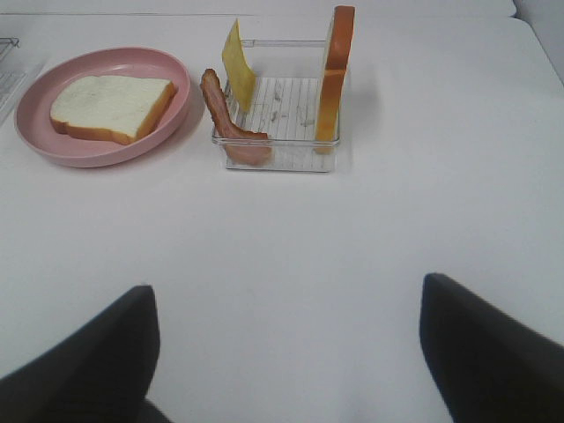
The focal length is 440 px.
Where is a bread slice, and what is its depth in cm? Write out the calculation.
Position in the image: (118, 109)
Edges: (52, 104), (163, 113)
Size in the image = sqrt((163 - 52)**2 + (113 - 104)**2) = 111 px
True size ~ 13.1 cm
Distance = focal length * true size / size in the image = 440 * 13.1 / 111 = 51.9 cm
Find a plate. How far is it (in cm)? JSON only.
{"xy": [139, 62], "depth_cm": 60.0}
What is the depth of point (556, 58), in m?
0.582
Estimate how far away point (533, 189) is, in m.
0.451
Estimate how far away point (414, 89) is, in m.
0.564
